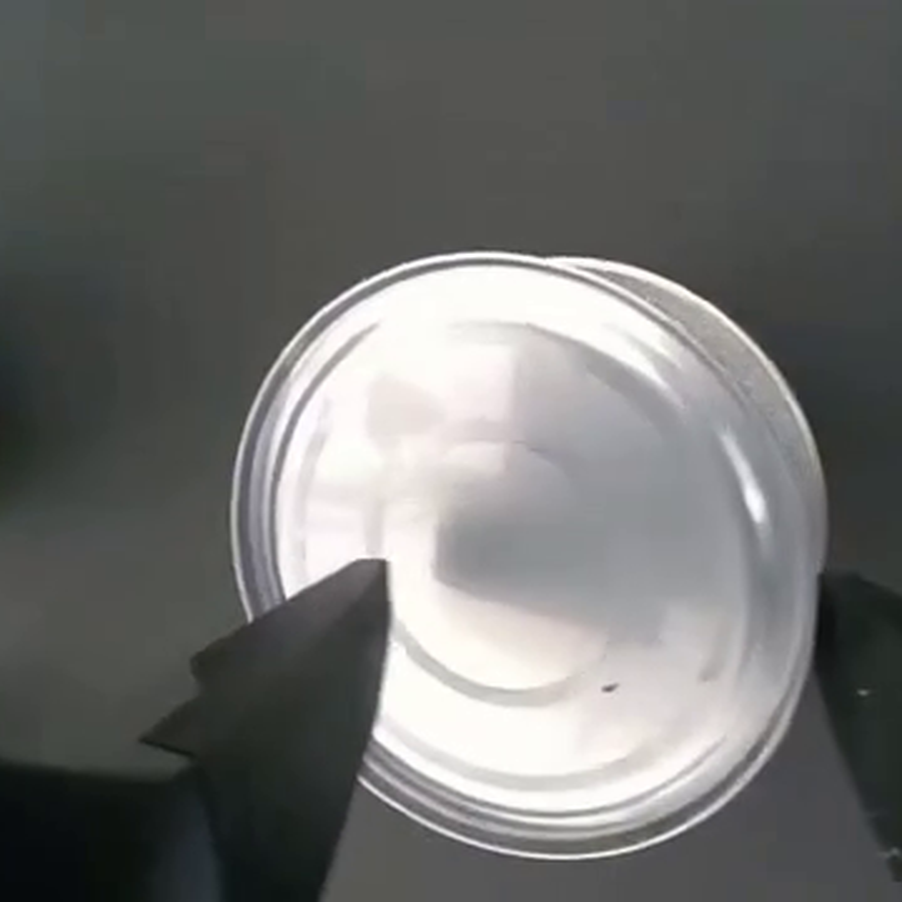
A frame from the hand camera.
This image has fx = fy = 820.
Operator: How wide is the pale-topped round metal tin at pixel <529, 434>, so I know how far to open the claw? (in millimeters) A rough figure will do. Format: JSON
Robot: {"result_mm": 83}
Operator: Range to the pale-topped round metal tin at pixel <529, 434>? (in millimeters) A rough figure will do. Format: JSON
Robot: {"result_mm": 105}
